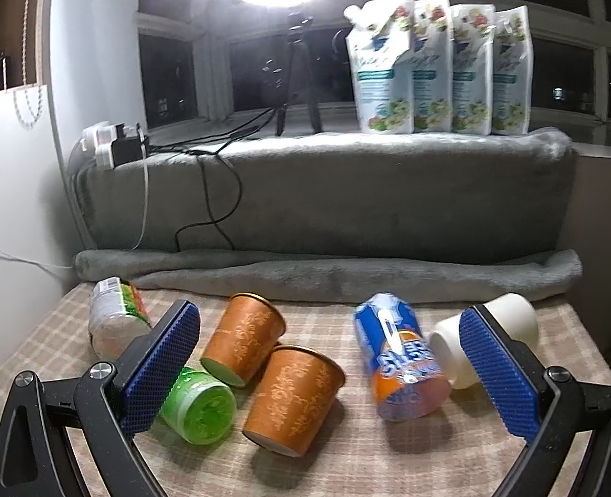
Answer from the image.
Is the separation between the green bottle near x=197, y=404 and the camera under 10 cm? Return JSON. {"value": false}
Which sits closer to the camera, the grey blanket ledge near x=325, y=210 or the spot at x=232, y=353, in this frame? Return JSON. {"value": "spot at x=232, y=353"}
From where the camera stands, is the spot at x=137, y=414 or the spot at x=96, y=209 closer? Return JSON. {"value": "spot at x=137, y=414"}
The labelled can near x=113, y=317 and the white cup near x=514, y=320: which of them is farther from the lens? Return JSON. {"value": "labelled can"}
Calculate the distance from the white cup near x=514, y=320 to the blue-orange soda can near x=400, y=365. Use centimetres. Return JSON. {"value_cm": 11.6}
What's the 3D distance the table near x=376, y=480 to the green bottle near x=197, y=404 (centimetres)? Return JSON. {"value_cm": 15.3}
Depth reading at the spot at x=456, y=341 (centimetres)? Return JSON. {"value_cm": 24.1}
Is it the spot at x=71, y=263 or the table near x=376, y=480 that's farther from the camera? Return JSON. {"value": "spot at x=71, y=263"}
